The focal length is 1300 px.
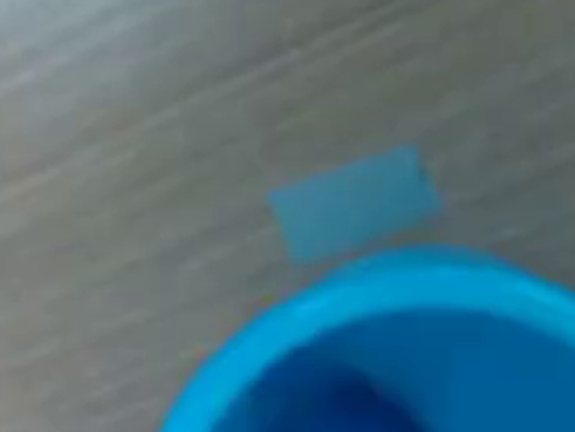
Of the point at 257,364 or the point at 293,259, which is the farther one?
the point at 293,259

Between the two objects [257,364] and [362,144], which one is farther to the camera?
[362,144]

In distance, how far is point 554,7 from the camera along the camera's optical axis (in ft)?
0.876

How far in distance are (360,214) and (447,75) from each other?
3.5 centimetres

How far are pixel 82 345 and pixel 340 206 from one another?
6.4cm

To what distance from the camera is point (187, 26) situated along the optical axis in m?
0.275

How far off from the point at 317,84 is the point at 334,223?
30mm

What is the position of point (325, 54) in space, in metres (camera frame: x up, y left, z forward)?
(0.034, -0.008, 0.273)

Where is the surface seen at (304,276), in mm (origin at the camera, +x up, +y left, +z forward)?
(-13, -4, 281)

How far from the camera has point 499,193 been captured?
0.899 ft

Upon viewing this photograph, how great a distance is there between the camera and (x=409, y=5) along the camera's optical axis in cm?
27.0

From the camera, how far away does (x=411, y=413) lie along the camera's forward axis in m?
0.276

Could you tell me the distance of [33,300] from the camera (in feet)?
0.941

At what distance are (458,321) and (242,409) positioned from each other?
1.88 inches

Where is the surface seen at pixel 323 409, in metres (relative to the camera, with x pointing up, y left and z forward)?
(-0.040, -0.008, 0.272)

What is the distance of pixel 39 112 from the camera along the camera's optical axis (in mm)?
280

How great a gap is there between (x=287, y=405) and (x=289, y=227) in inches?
1.48

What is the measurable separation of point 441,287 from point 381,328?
0.072m

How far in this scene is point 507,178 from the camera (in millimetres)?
273

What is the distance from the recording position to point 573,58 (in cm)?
26.8
